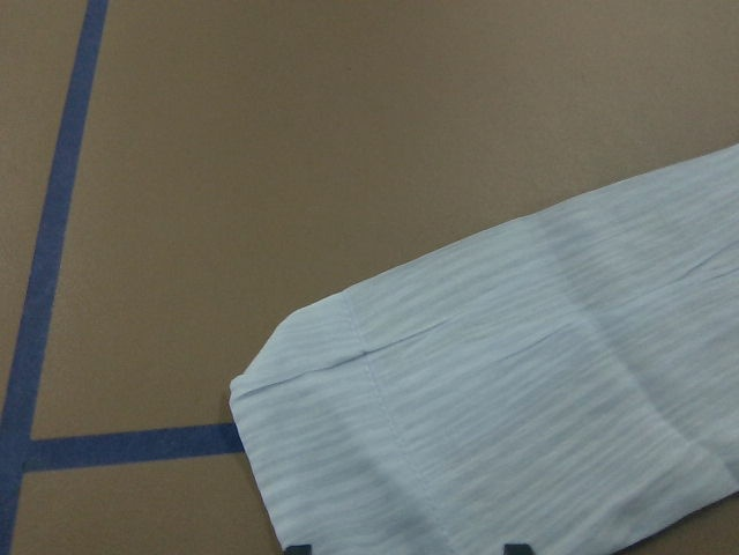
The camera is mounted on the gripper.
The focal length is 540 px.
> Checking: how far is the spot at 204,332 from my camera right now? Reply in plain English.
About 19.3 cm from the camera.
> Checking: how far is the spot at 152,47 from my camera right now? Reply in plain English.
About 25.8 cm from the camera.
> Checking: how far is the spot at 687,498 from my camera right now? Reply in plain English.
About 18.1 cm from the camera.
